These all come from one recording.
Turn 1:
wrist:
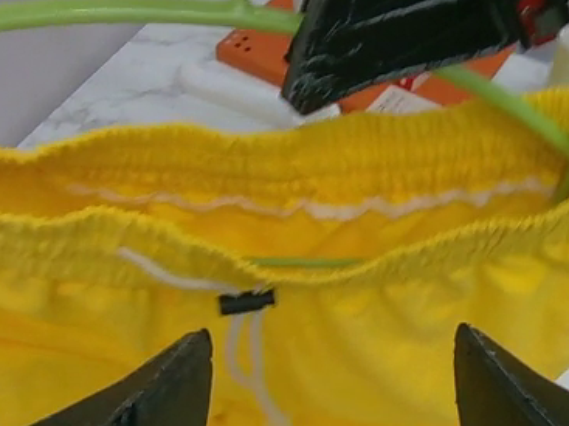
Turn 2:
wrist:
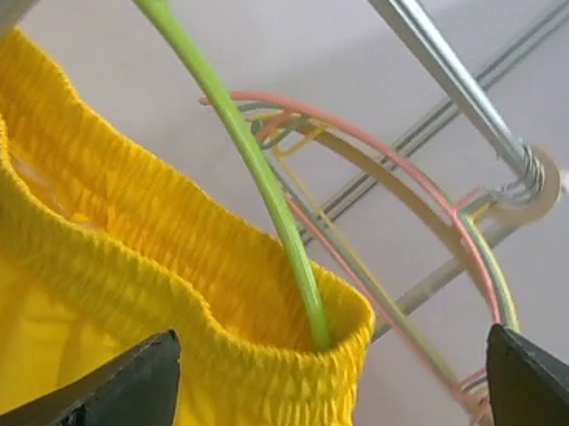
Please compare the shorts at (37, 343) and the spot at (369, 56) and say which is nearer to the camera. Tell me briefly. The shorts at (37, 343) is nearer the lens.
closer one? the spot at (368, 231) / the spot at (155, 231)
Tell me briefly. The spot at (155, 231), it seems.
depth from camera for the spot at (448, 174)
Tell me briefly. That's 99.0 centimeters.
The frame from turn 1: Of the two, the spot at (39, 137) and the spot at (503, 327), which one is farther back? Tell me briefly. My answer is the spot at (39, 137).
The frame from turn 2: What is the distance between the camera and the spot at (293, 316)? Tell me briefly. Looks like 25.8 centimeters.
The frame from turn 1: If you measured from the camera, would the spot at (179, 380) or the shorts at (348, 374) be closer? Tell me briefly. The spot at (179, 380) is the nearer one.
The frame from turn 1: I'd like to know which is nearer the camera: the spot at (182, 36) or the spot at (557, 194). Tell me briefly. Closer: the spot at (557, 194)
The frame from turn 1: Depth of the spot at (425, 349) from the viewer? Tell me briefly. Approximately 26.3 centimeters.
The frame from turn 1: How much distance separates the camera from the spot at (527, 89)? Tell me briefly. 74.0 centimeters from the camera.
